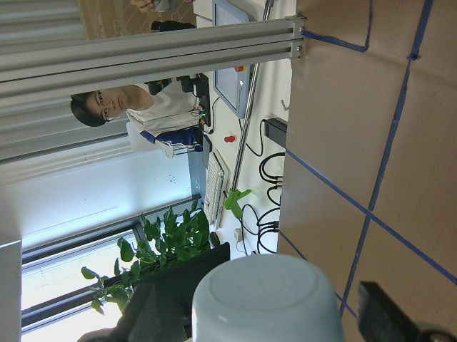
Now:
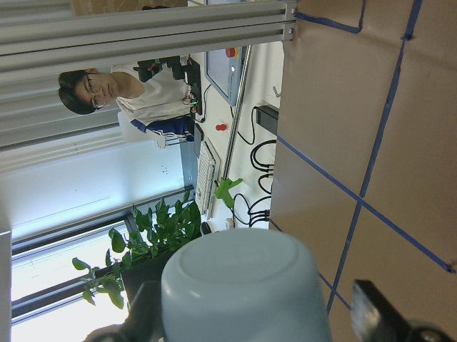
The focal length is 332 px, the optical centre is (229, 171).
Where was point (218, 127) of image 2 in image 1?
[226, 139]
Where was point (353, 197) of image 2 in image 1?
[361, 210]
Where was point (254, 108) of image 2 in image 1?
[262, 121]
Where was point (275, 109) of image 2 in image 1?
[284, 122]
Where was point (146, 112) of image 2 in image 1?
[155, 124]
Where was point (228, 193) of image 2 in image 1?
[236, 204]
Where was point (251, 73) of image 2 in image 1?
[259, 87]
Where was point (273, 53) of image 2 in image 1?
[280, 67]
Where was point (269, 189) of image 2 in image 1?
[278, 201]
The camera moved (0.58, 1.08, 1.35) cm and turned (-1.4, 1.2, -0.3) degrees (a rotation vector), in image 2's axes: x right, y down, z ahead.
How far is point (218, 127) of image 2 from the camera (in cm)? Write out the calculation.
Match in image 1: (226, 139)
Lens distortion: small
Corrected for the turn = (226, 139) rotated by (1.4, -1.2, 0.3) degrees = (219, 131)
Disparity in y = 131 - 127 = 4 px, too small to triangulate
Depth by eye ~ 110.3 cm
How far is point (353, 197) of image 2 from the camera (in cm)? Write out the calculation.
Match in image 1: (361, 210)
Lens distortion: small
Corrected for the turn = (361, 210) rotated by (1.4, -1.2, 0.3) degrees = (353, 202)
Disparity in y = 202 - 197 = 5 px, too small to triangulate
Depth by eye ~ 55.4 cm
